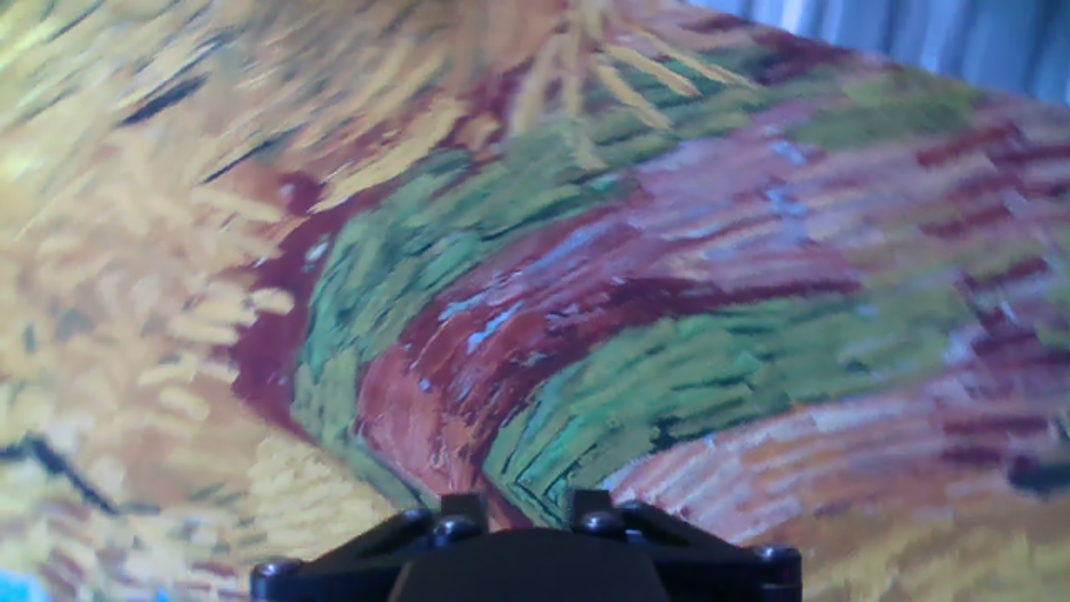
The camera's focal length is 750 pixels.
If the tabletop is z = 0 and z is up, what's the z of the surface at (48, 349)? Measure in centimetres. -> 0.0 cm
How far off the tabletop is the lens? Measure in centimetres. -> 41.6 cm
